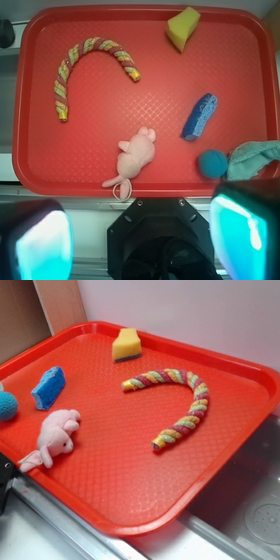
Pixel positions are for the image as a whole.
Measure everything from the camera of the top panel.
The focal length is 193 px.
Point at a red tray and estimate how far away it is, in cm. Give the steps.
Pixel: (53, 175)
Endpoints: (16, 101), (279, 101)
Size in the image = 279 - 16 = 263 px
Real size ≈ 40.9 cm
Depth = focal length · real size / size in the image = 193 · 40.9 / 263 = 30.0 cm
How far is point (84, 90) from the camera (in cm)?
29.9
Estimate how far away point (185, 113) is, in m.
0.299
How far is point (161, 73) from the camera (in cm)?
30.4
